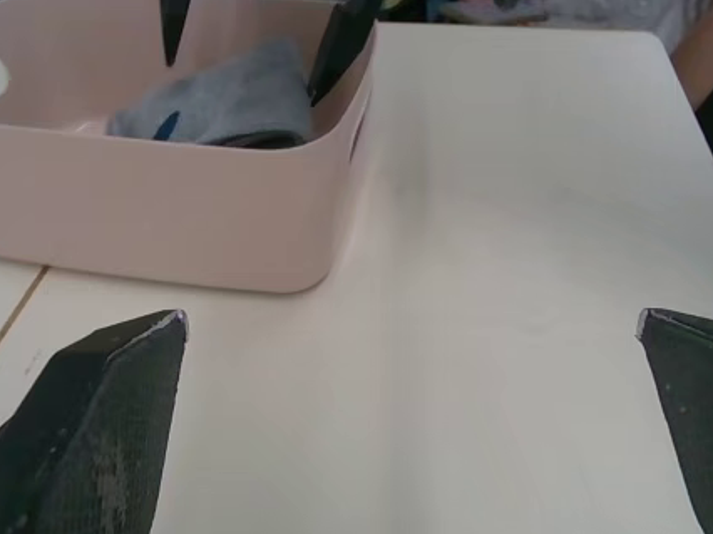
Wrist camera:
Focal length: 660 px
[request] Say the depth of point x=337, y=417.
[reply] 29.0cm
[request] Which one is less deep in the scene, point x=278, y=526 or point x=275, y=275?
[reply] Point x=278, y=526
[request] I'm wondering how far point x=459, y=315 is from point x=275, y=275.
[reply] 9.5cm
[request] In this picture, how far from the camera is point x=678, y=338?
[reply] 8.9cm
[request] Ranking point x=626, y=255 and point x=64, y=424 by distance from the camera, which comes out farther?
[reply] Point x=626, y=255
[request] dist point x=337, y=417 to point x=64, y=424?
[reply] 23.3cm
